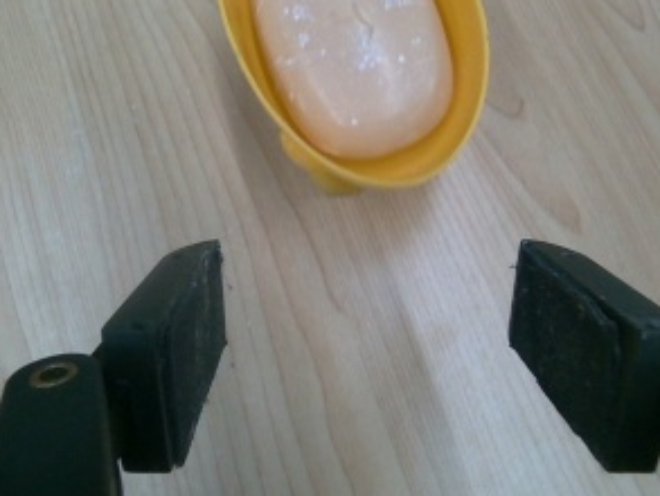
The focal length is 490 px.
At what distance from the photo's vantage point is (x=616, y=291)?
74 mm

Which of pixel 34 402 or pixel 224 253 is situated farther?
pixel 224 253

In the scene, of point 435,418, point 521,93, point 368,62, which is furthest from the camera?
point 521,93

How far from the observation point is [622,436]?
6.8 centimetres

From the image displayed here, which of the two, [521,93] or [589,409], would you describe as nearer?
[589,409]

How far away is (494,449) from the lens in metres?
0.168

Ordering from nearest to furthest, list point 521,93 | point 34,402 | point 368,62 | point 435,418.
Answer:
point 34,402, point 368,62, point 435,418, point 521,93

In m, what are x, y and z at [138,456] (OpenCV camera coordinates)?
(-0.027, 0.030, 0.069)

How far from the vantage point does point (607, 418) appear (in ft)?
0.225

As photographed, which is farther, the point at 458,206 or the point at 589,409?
the point at 458,206

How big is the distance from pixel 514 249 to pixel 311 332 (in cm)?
8.2

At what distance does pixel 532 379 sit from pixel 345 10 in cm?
13.9

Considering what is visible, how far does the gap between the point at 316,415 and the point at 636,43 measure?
0.195 meters

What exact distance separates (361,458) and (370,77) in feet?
0.415

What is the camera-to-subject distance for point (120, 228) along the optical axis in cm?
19.3

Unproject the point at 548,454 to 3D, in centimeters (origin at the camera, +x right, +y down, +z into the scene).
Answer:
(7.5, 7.1, 16.7)

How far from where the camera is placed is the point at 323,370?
0.581 ft

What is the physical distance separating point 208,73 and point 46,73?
2.82 inches

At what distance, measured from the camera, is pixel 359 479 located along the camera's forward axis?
16.9 cm

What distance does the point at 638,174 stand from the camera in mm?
187

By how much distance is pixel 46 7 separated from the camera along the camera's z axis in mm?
218

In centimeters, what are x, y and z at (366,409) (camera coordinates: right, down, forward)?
(1.3, 5.7, 17.3)

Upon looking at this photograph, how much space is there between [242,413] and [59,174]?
4.79 inches
